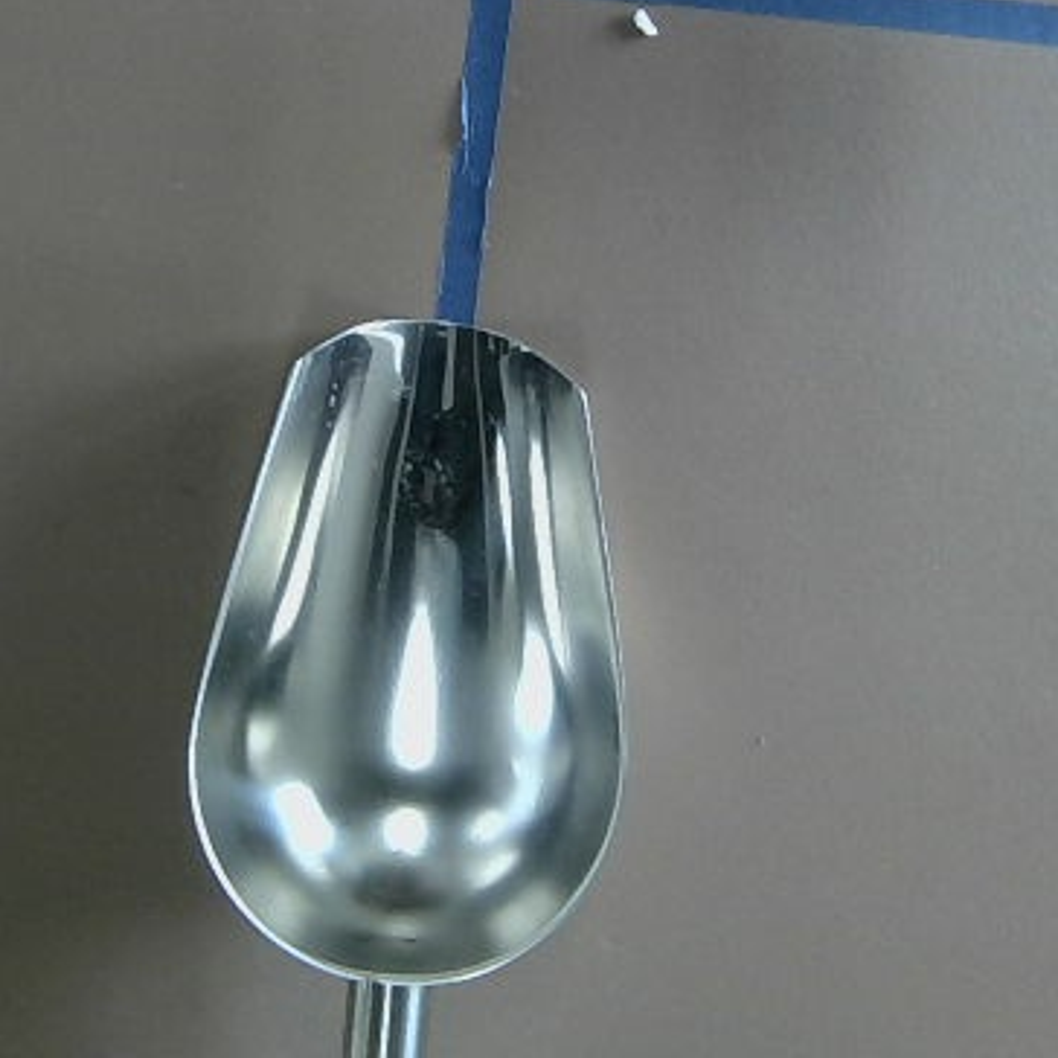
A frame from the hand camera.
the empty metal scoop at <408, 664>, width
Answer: The empty metal scoop at <408, 664>: about 9.7 cm.
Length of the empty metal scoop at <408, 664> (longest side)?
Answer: close to 15.1 cm
